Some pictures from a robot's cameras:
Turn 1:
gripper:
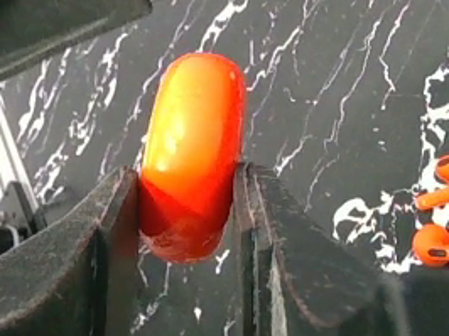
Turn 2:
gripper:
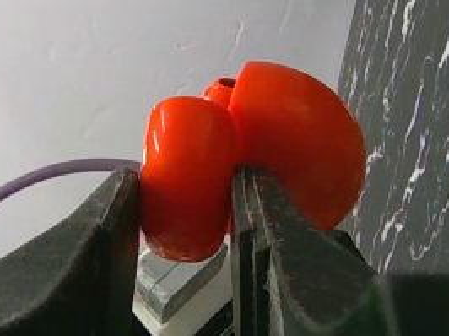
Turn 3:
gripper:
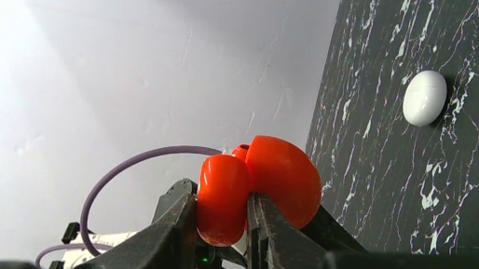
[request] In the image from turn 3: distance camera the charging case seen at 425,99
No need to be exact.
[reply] About 311 millimeters from the camera.
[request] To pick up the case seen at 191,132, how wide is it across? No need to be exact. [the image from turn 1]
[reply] Looks like 19 millimeters.
